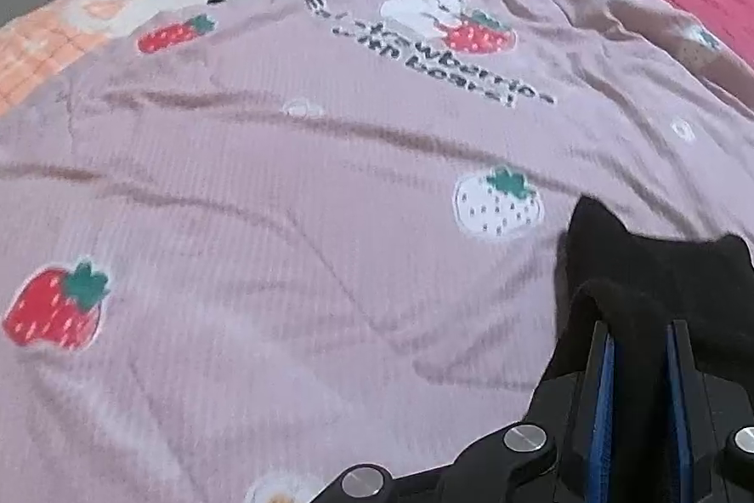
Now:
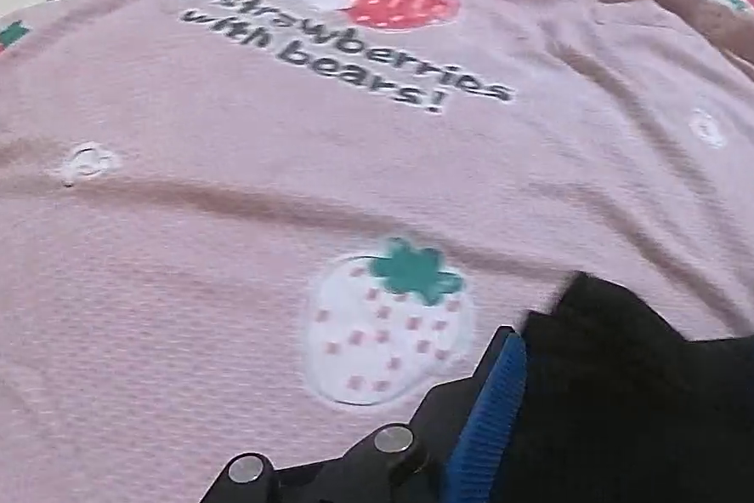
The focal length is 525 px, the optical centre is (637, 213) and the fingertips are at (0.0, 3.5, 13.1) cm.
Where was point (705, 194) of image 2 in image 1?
[677, 166]
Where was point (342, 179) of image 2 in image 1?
[464, 135]
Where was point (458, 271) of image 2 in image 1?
[533, 186]
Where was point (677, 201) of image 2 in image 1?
[659, 168]
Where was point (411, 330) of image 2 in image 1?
[511, 209]
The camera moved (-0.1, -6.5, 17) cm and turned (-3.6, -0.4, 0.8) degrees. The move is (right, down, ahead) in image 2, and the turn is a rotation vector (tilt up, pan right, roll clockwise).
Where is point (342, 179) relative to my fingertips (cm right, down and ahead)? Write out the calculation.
Match in image 1: (464, 135)
Lens distortion: too large to triangulate
Estimated depth ≈ 19.7 cm
Right of the camera ≈ -12.5 cm
Down from the camera ≈ -1.4 cm
From the fingertips = (right, down, depth) - fingertips = (-12.5, -1.4, 19.7) - (0.0, 3.5, 13.1) = (-12.5, -4.9, 6.6) cm
Would the fingertips close on that exact spot? no
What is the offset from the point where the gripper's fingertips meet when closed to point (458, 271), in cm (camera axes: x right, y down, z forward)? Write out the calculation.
Match in image 1: (533, 186)
Lens distortion: small
With the camera's turn undone = (533, 186) rotated by (3.6, 0.4, -0.8) degrees = (536, 154)
Disparity in y = 154 - 271 = -117 px
Pixels from centre = 154 - 213 = -59 px
Depth = (focal length × move down - pixels from centre × move ahead) / disparity = (525 × (-6.5) - (-59) × 17) / (-117) = (-3412.5 - (-1003)) / (-117) = -2409.5 / (-117) = 20.6 cm
Right of the camera ≈ -7.3 cm
Down from the camera ≈ 2.4 cm
From the fingertips = (right, down, depth) - fingertips = (-7.3, 2.4, 20.6) - (0.0, 3.5, 13.1) = (-7.3, -1.1, 7.5) cm
Would the fingertips close on that exact spot? no
